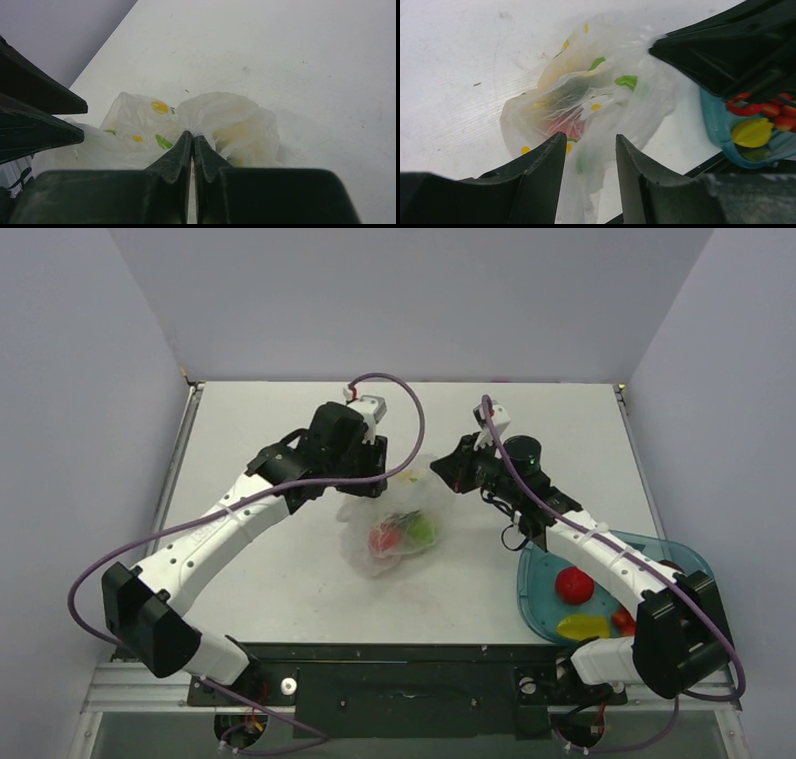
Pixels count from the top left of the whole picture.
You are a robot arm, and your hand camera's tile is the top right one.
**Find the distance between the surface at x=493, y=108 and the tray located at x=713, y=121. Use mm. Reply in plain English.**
419 millimetres or so.

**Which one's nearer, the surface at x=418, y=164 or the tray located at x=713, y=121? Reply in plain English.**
The surface at x=418, y=164 is nearer.

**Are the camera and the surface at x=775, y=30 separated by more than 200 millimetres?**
No

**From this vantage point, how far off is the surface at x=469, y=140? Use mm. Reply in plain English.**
It's about 342 millimetres away.

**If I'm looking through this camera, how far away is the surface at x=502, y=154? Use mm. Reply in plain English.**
About 357 millimetres.

